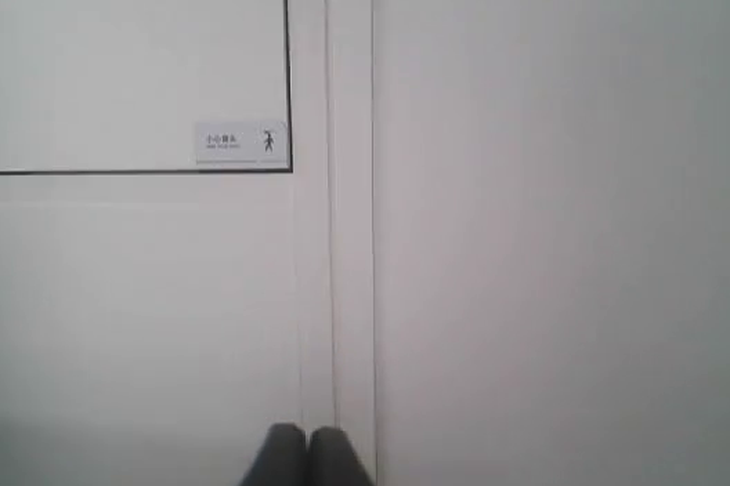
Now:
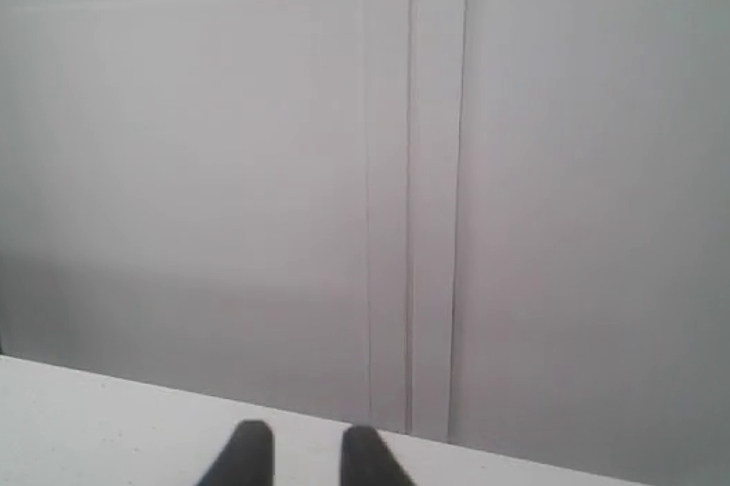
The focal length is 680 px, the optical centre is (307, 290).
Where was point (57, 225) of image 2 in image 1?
[12, 388]
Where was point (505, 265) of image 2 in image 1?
[416, 424]
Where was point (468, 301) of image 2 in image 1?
[387, 454]
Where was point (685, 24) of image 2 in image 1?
[533, 246]
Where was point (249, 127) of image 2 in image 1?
[199, 308]
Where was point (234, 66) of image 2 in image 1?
[187, 259]
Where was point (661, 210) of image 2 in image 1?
[531, 381]
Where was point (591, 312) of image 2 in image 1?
[486, 462]
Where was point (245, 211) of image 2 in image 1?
[193, 377]
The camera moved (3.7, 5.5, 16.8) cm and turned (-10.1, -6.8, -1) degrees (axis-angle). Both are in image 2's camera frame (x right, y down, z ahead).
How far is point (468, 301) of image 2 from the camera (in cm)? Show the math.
Same point in image 1: (387, 454)
Lens distortion: small
Corrected for the turn = (387, 454) rotated by (10.1, 6.8, 1) degrees = (465, 335)
Disparity in y = 335 - 301 = 34 px
Pixels from centre = 335 - 290 = 45 px
Depth = (focal length * move down - pixels from centre * move ahead) / disparity = (680 * 5.5 - 45 * 16.8) / 34 = (3740 - 756) / 34 = 2984 / 34 = 87.8 cm
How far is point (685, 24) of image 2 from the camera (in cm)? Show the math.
Same point in image 1: (533, 246)
Lens distortion: small
Corrected for the turn = (533, 246) rotated by (10.1, 6.8, 1) degrees = (637, 123)
Disparity in y = 123 - 24 = 99 px
Pixels from centre = 123 - 290 = -167 px
Depth = (focal length * move down - pixels from centre * move ahead) / disparity = (680 * 5.5 - (-167) * 16.8) / 99 = (3740 - (-2805.6)) / 99 = 6545.6 / 99 = 66.1 cm
